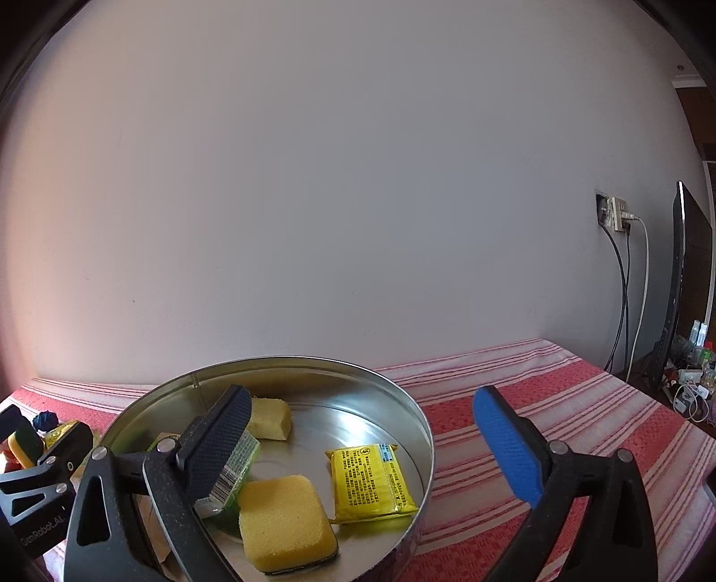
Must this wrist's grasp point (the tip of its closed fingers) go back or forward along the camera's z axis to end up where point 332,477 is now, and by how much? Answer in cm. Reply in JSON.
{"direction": "forward", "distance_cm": 4.6}

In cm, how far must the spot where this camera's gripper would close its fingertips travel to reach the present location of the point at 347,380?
14.3

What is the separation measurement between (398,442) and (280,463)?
10.7cm

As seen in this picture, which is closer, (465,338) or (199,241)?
(199,241)

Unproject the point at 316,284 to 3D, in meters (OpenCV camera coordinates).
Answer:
(-0.053, -0.029, 0.350)

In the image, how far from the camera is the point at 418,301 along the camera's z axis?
379mm

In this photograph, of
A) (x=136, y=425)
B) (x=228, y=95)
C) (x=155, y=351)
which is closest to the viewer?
(x=136, y=425)

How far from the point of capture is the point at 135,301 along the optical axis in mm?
311

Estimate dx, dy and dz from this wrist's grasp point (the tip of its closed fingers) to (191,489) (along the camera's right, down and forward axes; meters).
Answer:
(-0.048, 0.015, -0.075)

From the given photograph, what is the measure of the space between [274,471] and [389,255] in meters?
0.284

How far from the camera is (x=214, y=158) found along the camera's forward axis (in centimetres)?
28.6

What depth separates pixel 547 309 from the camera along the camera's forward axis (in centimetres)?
43.0

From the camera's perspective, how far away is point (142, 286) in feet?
1.015

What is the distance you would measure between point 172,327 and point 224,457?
33.5cm

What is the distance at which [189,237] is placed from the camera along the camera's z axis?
308mm

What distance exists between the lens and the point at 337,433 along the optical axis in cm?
25.0

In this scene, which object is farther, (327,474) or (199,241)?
(199,241)

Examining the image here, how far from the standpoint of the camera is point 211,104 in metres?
0.261

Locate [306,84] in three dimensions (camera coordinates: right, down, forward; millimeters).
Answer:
(-68, -295, 275)

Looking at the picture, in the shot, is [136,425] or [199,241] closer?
[136,425]

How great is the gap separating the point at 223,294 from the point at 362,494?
0.290 metres

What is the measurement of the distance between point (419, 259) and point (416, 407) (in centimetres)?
22.8

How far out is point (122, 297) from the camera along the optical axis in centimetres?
30.6

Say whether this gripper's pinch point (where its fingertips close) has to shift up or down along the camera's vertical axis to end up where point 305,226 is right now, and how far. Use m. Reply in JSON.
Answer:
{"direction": "up", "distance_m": 0.137}

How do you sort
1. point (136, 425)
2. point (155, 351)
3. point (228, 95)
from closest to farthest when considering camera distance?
point (136, 425), point (228, 95), point (155, 351)

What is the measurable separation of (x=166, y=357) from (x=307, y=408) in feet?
0.801

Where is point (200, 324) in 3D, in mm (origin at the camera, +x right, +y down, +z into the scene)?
(-218, 24, 337)
